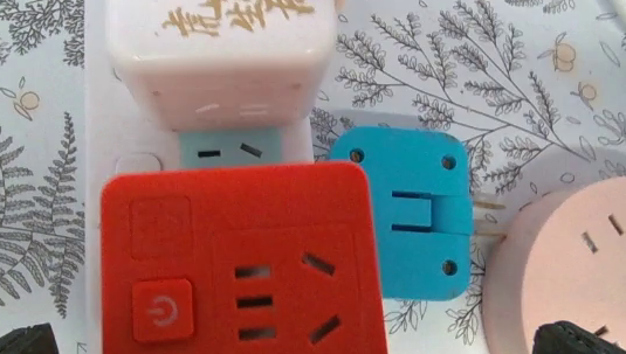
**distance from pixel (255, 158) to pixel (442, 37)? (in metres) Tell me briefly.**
Straight-line distance, pixel (255, 158) to pixel (442, 37): 0.108 metres.

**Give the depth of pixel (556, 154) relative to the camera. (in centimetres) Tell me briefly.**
From the lens, pixel (556, 154) is about 22.3 centimetres away.

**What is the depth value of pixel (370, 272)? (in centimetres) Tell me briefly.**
From the viewpoint of this photo, pixel (370, 272) is 11.0 centimetres away.

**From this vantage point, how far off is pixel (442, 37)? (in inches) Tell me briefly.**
From where the picture was taken, pixel (442, 37) is about 8.9 inches away.

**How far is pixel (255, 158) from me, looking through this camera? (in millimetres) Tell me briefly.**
In this image, the depth of pixel (255, 158) is roughly 174 millimetres.

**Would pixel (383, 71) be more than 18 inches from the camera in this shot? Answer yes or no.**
no

